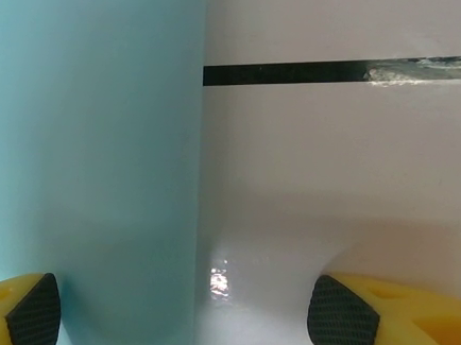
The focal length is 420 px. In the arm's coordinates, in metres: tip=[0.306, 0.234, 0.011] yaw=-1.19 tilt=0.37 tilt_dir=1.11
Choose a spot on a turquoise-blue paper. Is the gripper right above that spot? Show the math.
Turquoise-blue paper: at (30, 9)
Where the gripper would land: (191, 287)
Offset right in the picture ≈ -0.033 m
Offset up in the picture ≈ 0.062 m
Picture right, in the arm's axes = (cos(yaw), sin(yaw)) = (cos(-1.19), sin(-1.19)) = (0.372, -0.928)
Picture up, in the arm's axes = (-sin(yaw), cos(yaw)) = (0.928, 0.372)
Move = offset right · picture right + offset up · picture up = -0.033 · (0.372, -0.928) + 0.062 · (0.928, 0.372) = (0.045, 0.054) m
New position = tip + move = (0.306, 0.234) + (0.045, 0.054) = (0.351, 0.288) m
Length of the move = √(0.045² + 0.054²) = 0.070 m
Lined up (within 0.02 m)? 0.070 ≥ 0.02, so no
